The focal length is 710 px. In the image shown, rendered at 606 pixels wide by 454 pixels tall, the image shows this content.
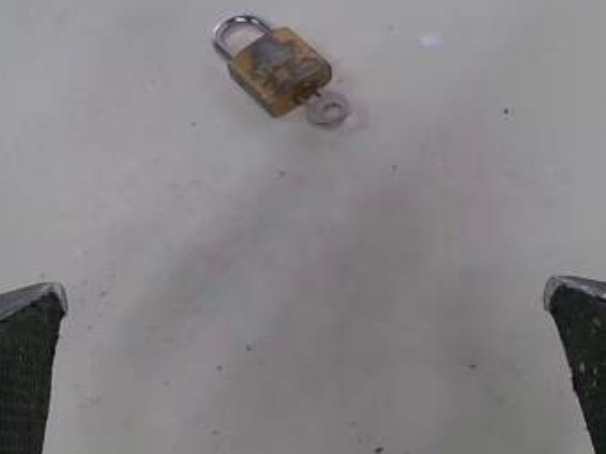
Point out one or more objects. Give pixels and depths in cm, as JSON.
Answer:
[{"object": "key", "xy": [328, 105], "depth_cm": 20.3}]

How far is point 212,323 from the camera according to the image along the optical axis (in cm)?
16.6

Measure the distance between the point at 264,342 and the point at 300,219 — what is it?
0.04 m

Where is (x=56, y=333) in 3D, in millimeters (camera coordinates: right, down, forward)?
(-35, 15, 97)

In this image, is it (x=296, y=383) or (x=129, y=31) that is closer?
(x=296, y=383)

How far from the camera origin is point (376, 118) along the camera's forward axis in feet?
0.66

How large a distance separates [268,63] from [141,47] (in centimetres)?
4.4

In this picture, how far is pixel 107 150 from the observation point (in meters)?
0.20

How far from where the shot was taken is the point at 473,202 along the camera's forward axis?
0.604ft

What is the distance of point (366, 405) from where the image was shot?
153 mm

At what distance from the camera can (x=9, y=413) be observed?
75mm

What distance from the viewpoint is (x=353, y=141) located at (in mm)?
196

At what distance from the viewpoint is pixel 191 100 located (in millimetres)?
205

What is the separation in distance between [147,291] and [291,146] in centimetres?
5.7

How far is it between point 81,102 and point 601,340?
163 millimetres

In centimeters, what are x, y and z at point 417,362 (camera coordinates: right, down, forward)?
(2.6, 3.1, 16.0)
